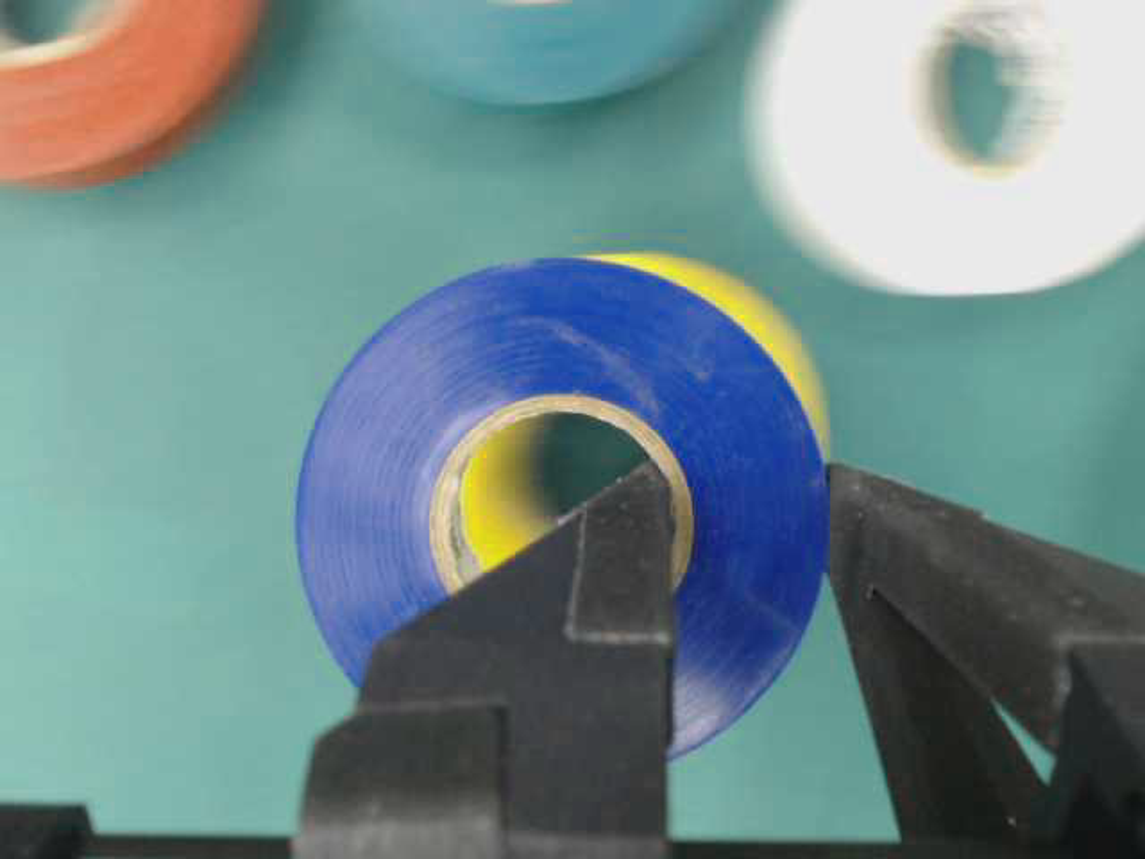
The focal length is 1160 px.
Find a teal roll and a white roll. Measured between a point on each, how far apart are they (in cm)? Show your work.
Teal roll: pixel (537, 38), depth ≈ 20.5 cm
White roll: pixel (947, 144), depth ≈ 22.6 cm
Gap across the image ≈ 8.0 cm
Depth gap = 22.6 - 20.5 = 2.1 cm
Total distance = sqrt(gap across the image^2 + depth gap^2) = sqrt(8.0^2 + 2.1^2) = 8.3 cm
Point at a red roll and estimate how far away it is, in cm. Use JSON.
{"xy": [106, 81], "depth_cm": 19.9}
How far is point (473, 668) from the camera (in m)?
0.087
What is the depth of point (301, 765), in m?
0.233
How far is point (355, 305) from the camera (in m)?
0.224
